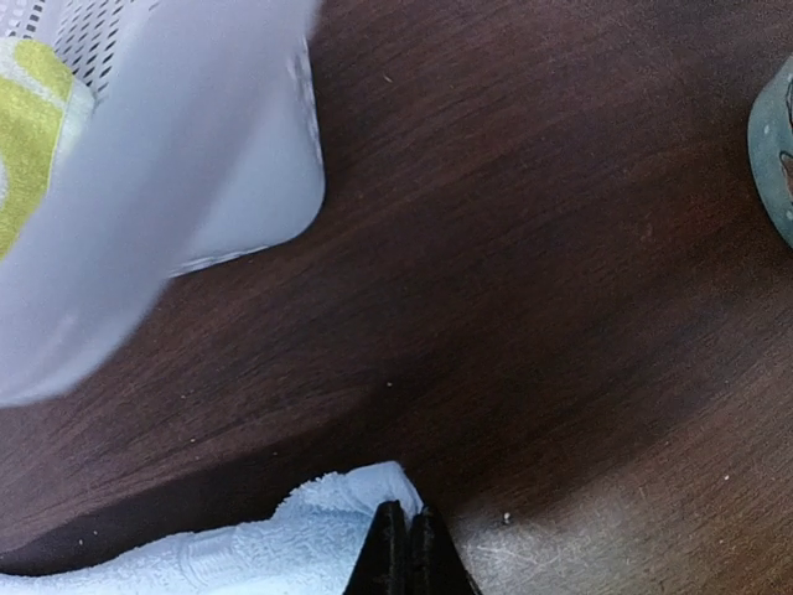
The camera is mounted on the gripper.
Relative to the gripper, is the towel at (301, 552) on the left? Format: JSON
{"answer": true}
